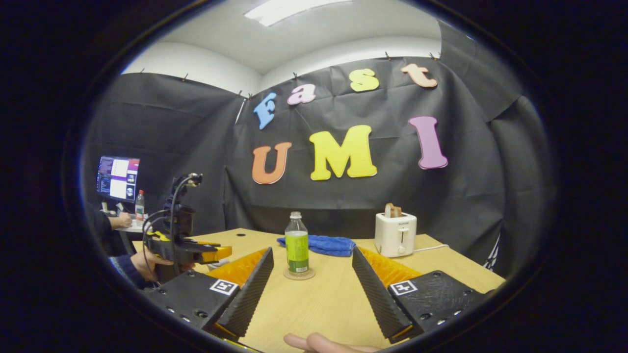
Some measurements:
From where the camera is, is the point at (305, 163) the more distant one compared to the point at (376, 210)?
Answer: yep
From where the camera is, is the point at (377, 279) the more distant one compared to the point at (251, 172)?
Answer: nope
From where the camera is, is the point at (268, 94) the more distant one compared to the point at (402, 99)?
Answer: yep
From where this photo was taken, how far away is the point at (324, 207)? In millimetres, please. Digits only.
Answer: 801
Tell me how far it is between the point at (402, 99) and the point at (268, 94). In millimetres, please. Digits only.
Answer: 1279
How far do you reckon the point at (376, 210) is from the point at (305, 163)? In millimetres, please. Digits only.
Answer: 488
